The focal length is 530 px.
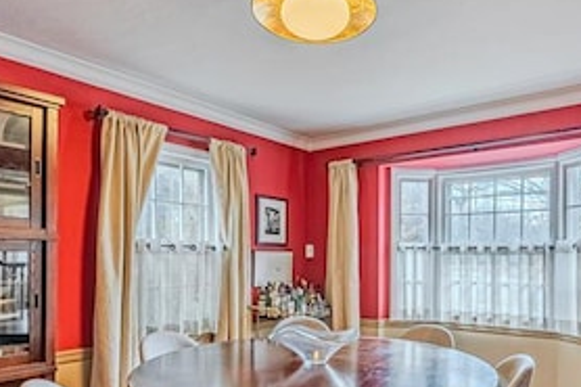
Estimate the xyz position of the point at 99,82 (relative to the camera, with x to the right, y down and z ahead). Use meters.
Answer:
(-1.14, -0.64, 3.50)

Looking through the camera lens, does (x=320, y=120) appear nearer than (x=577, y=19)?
No

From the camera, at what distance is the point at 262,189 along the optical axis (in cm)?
460

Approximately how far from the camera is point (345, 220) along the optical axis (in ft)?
15.1

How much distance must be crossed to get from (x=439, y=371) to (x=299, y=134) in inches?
124

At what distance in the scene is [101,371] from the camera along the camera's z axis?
10.2 ft

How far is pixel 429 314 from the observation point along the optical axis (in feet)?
14.5

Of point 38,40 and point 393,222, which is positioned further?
point 393,222

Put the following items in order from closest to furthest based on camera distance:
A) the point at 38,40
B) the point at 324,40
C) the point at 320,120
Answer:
1. the point at 324,40
2. the point at 38,40
3. the point at 320,120

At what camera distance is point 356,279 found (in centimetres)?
448

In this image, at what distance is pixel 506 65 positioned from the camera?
10.3 ft

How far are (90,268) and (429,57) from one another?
7.74 feet

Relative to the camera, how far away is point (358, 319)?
14.8ft

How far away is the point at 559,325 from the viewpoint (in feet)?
12.2

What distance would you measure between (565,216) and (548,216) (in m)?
0.13

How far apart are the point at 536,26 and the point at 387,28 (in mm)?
724

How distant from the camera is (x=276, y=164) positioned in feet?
15.7

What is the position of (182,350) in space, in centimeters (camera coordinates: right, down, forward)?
(-51, 78, 255)

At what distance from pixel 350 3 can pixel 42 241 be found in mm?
1846

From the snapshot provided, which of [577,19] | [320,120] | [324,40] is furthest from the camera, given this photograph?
[320,120]

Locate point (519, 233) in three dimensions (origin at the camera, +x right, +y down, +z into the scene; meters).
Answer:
(1.85, 0.33, 4.06)

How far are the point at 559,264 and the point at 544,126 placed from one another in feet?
3.39

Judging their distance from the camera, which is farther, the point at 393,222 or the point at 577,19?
the point at 393,222
